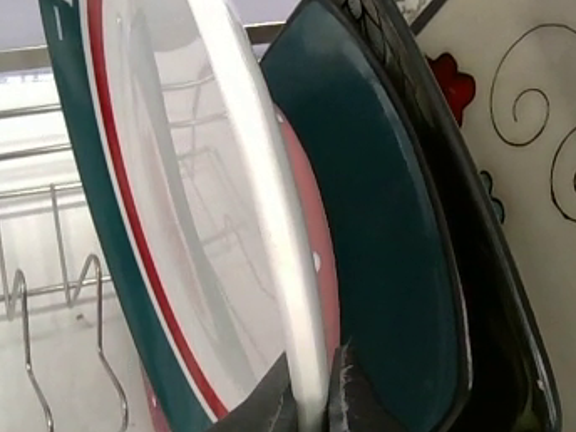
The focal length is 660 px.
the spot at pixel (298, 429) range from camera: 0.111 m
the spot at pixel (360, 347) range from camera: 0.220 m
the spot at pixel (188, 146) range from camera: 0.213 m
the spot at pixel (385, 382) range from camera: 0.209 m
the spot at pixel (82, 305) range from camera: 0.378 m
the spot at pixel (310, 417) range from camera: 0.111 m
